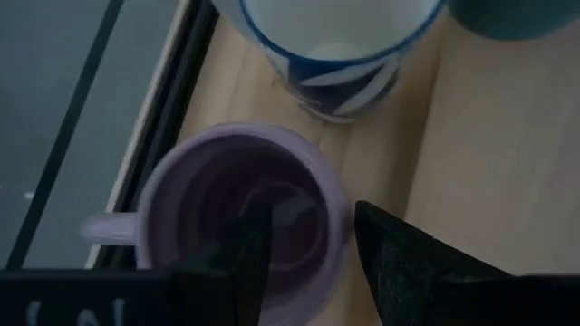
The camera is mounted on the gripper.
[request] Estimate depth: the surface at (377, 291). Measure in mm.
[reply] 87 mm
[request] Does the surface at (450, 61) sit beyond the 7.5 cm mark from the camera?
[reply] yep
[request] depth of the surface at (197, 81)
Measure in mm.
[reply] 206 mm
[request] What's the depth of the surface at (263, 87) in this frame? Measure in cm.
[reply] 19.9 cm
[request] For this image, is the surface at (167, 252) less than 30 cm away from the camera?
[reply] yep
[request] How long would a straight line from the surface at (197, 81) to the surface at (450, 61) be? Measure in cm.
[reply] 16.3 cm
